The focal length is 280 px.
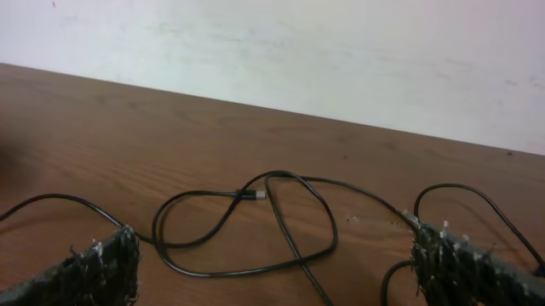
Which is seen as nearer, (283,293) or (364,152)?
(283,293)

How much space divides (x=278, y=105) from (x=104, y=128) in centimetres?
34.5

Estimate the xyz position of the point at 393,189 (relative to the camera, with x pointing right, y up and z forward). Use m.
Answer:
(0.182, -0.056, 0.406)

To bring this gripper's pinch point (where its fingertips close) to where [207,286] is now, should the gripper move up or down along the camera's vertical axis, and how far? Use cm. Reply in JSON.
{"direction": "down", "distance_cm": 9.0}

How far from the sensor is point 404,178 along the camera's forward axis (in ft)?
1.426

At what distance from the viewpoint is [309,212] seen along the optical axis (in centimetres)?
35.0

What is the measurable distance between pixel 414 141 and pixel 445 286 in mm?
533

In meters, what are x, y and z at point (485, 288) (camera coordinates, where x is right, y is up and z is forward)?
(0.049, -0.031, 0.062)

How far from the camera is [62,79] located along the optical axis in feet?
2.242

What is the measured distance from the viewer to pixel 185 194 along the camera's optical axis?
1.173ft

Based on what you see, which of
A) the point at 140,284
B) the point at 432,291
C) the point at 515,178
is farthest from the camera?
the point at 515,178

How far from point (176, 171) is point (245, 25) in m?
0.334

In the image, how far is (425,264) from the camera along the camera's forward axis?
82mm

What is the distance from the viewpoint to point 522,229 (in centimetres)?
35.5

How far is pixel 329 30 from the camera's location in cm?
52.3

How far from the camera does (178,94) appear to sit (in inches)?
25.68

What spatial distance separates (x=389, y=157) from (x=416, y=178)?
0.062m

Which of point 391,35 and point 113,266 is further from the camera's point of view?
point 391,35

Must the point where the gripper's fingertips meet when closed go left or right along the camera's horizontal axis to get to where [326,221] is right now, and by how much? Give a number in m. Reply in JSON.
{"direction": "right", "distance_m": 0.070}

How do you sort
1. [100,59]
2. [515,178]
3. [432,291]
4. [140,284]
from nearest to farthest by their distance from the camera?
[432,291] → [140,284] → [515,178] → [100,59]

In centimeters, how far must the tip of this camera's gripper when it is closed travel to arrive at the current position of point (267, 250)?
21.2

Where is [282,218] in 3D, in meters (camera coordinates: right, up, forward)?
(0.015, -0.081, 0.337)

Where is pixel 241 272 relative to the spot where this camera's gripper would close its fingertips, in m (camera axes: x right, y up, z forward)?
(-0.028, -0.082, 0.172)

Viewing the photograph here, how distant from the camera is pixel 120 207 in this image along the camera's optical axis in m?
0.328

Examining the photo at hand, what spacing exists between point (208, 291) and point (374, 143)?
0.401 meters

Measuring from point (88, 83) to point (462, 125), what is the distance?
847 millimetres

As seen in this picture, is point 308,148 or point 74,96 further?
point 74,96
